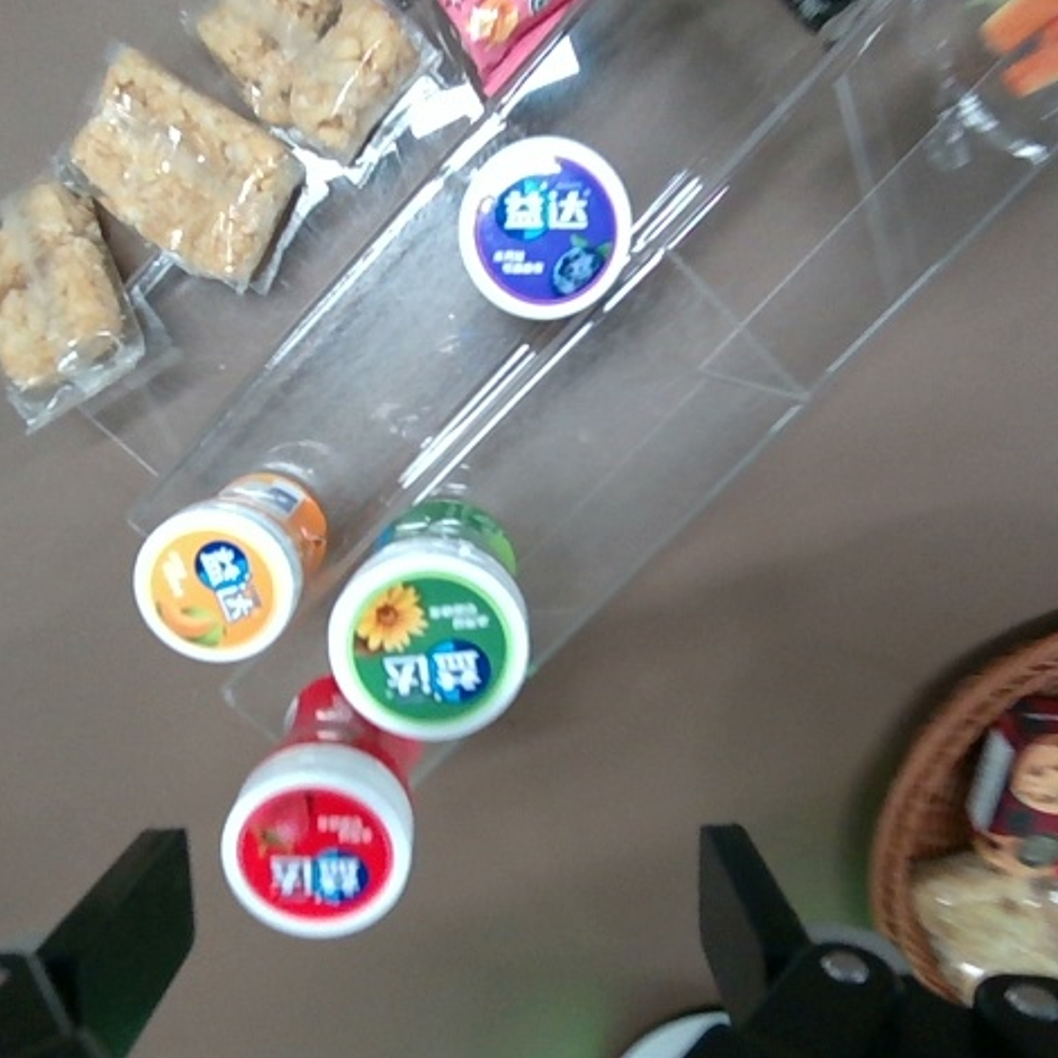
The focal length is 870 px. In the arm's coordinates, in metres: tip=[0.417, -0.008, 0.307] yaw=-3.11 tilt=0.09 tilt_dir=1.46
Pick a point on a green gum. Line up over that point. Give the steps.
Green gum: pixel (428, 644)
Spot straight below the gripper: (476, 662)
Error right in the image ≈ -0.013 m
Error up in the image ≈ 0.005 m
Image right, in the arm's axes = (cos(yaw), sin(yaw)) = (cos(-3.11), sin(-3.11)) = (-1.000, -0.032)
Image up, in the arm's axes = (-sin(yaw), cos(yaw)) = (0.032, -1.000)
Move = error right × image right + error up × image up = -0.013 × (-1.000, -0.032) + 0.005 × (0.032, -1.000) = (0.013, -0.005) m
Goal = tip + move = (0.417, -0.008) + (0.013, -0.005) = (0.430, -0.013) m
Length of the move = √(0.013² + (-0.005)²) = 0.014 m
Lined up before the move (within 0.02 m)? 0.014 < 0.02, so yes
